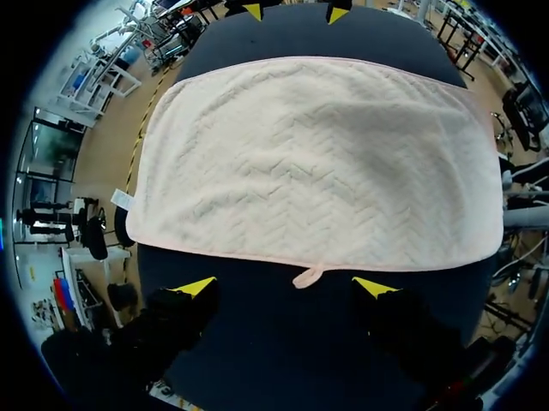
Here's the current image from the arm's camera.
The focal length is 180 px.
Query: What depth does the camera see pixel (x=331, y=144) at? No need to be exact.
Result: 20 cm
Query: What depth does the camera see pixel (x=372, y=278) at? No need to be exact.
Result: 19 cm
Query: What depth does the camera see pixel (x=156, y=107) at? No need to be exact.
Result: 26 cm
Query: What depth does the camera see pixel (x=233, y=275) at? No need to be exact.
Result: 22 cm
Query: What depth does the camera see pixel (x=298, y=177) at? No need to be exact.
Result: 21 cm
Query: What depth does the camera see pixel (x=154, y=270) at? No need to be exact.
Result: 24 cm
